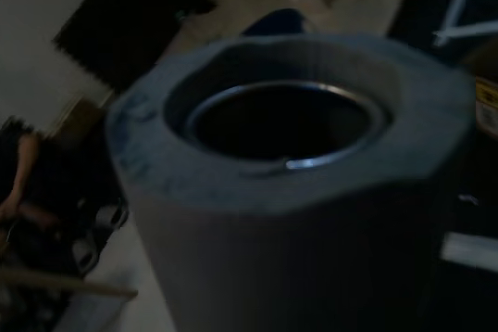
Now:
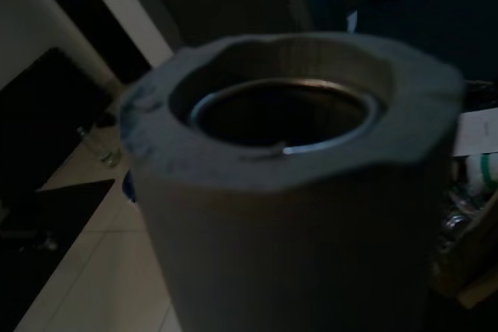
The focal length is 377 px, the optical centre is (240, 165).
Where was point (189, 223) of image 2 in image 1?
on the gripper
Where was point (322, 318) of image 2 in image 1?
on the gripper
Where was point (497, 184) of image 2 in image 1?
out of view
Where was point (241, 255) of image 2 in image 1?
on the gripper
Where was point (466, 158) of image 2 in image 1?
out of view
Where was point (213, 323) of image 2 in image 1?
on the gripper
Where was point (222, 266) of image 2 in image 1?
on the gripper
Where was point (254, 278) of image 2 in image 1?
on the gripper
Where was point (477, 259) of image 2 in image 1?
out of view
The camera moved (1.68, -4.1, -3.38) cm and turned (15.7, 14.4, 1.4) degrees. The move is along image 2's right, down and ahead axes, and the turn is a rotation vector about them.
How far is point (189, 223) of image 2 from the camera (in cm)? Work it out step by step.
In image 1: it moves with the camera, so can't triangulate
Depth ≈ 6.2 cm
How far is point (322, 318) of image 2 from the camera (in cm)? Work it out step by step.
In image 1: it moves with the camera, so can't triangulate
Depth ≈ 6.5 cm
